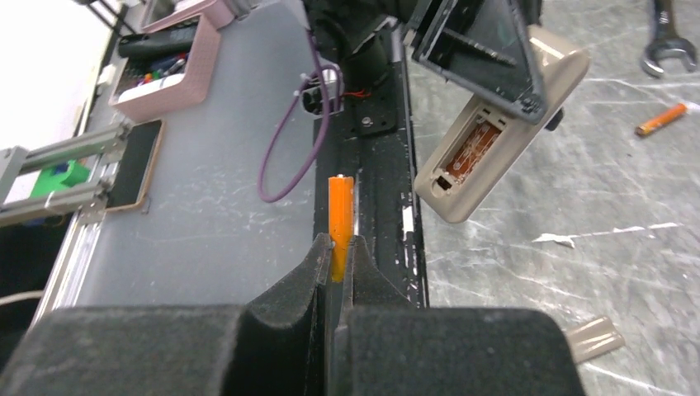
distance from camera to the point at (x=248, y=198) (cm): 47.9
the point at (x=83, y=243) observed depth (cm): 56.7
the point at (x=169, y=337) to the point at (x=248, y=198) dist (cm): 46.5
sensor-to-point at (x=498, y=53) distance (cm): 21.1
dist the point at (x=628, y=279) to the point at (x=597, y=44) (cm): 26.4
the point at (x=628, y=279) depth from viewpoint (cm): 29.4
